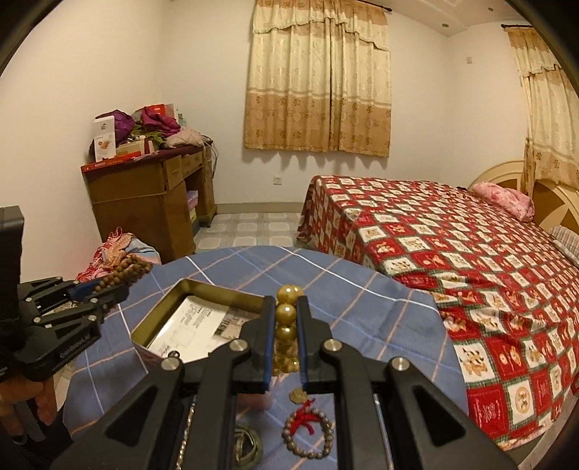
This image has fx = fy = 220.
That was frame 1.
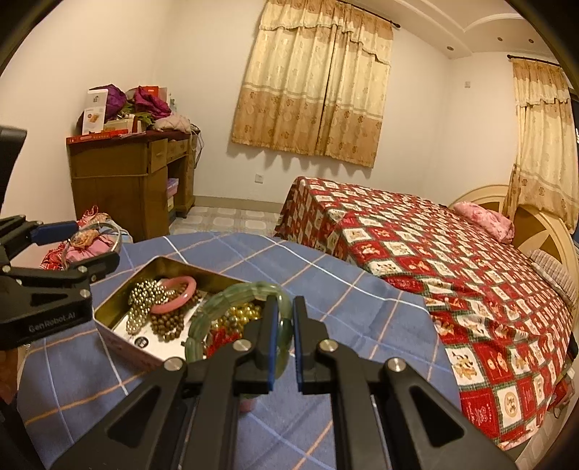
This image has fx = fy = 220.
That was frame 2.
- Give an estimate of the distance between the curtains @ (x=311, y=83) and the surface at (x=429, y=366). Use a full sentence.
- The straight-line distance between the curtains @ (x=311, y=83) and the surface at (x=429, y=366) is 228.5 centimetres.
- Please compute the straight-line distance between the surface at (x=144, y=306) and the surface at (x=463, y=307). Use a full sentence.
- The Euclidean distance from the surface at (x=144, y=306) to the surface at (x=463, y=307) measures 56.4 centimetres.
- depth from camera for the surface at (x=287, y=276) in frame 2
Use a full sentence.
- The distance from the camera to the surface at (x=287, y=276) in frame 2 comes out to 38.4 centimetres.
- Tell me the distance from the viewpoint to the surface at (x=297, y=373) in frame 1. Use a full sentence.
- The distance from the camera to the surface at (x=297, y=373) in frame 1 is 25.4 centimetres.
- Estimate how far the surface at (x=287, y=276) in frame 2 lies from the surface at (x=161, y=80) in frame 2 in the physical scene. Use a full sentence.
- The direct distance between the surface at (x=161, y=80) in frame 2 and the surface at (x=287, y=276) in frame 2 works out to 237.3 centimetres.
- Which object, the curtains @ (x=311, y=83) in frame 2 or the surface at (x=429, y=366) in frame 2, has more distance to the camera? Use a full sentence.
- Between the curtains @ (x=311, y=83) in frame 2 and the surface at (x=429, y=366) in frame 2, the more distant from the lens is the curtains @ (x=311, y=83) in frame 2.
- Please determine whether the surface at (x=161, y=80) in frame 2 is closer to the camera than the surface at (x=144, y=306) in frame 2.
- no
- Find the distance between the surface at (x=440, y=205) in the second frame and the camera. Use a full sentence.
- Measured from the camera, the surface at (x=440, y=205) in the second frame is 163.1 centimetres away.
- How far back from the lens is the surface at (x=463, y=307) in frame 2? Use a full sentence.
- In camera coordinates, the surface at (x=463, y=307) in frame 2 has a depth of 33.7 centimetres.
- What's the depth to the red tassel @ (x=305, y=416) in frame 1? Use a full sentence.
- The distance from the camera to the red tassel @ (x=305, y=416) in frame 1 comes out to 19.3 centimetres.
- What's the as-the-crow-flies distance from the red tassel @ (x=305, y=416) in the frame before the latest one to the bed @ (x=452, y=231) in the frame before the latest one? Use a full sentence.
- Taking depth into account, the red tassel @ (x=305, y=416) in the frame before the latest one and the bed @ (x=452, y=231) in the frame before the latest one are 80.0 centimetres apart.
